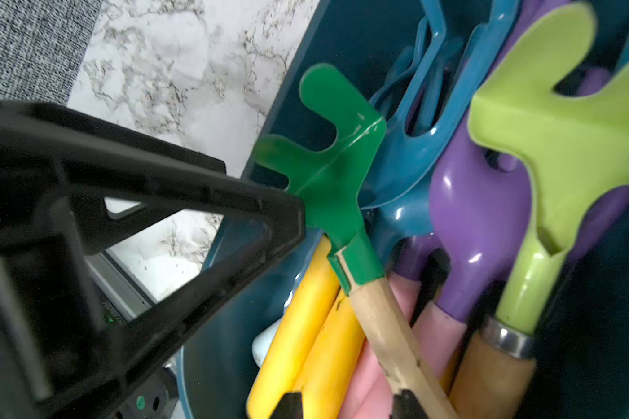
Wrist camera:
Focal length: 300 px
Input: Does the dark green rake @ (336, 166) sit sideways between the light green rake @ (580, 132) and the image's left edge?
Output: yes
Input: With a barrier placed midway between the light green rake @ (580, 132) and the dark green rake @ (336, 166), which side of it in the image, left or right, would the arm reach to grab the light green rake @ (580, 132)?
Output: right
